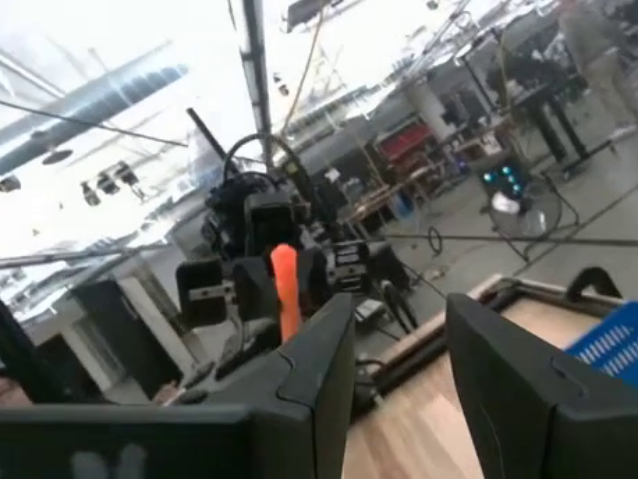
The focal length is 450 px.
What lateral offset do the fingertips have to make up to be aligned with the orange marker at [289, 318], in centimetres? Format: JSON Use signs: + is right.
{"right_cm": -6.6}
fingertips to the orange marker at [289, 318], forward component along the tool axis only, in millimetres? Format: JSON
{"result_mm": 226}
